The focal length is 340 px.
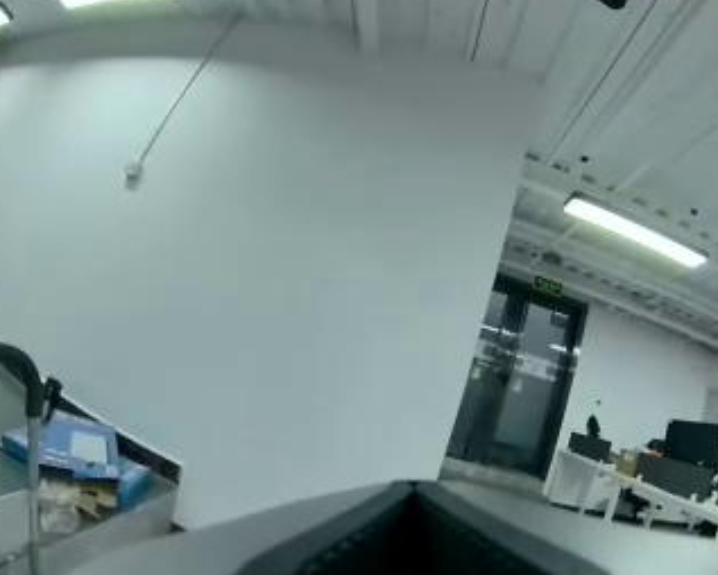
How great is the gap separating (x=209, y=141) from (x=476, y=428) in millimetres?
3818

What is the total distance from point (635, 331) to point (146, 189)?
201.93 inches

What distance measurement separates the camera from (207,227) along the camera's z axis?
1585 millimetres

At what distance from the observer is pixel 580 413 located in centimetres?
339.1

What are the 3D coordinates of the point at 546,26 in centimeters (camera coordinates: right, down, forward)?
(86.7, -133.4, 132.5)

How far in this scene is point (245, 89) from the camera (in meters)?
1.770

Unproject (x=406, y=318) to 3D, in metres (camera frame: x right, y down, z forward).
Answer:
(0.196, 0.127, 1.409)

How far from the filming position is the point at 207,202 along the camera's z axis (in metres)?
1.616

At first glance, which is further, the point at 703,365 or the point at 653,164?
the point at 703,365

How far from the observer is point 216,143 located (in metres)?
1.697

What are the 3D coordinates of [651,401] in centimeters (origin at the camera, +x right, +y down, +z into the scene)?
(373.4, 145.1, 328.2)

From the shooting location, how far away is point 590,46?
1.297m

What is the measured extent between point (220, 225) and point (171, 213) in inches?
11.64

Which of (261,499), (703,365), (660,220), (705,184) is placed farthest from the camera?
(703,365)

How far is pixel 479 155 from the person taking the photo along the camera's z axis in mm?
1562

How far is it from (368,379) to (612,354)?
3.809m

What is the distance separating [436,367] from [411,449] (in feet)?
1.161

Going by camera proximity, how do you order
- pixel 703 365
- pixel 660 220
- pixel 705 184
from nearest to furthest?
pixel 705 184
pixel 660 220
pixel 703 365

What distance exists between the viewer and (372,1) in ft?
4.648

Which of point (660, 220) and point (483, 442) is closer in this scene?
point (660, 220)

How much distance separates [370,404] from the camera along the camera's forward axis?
1342 millimetres

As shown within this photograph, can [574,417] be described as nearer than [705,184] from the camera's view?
No

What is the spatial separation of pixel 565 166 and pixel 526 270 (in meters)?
1.569
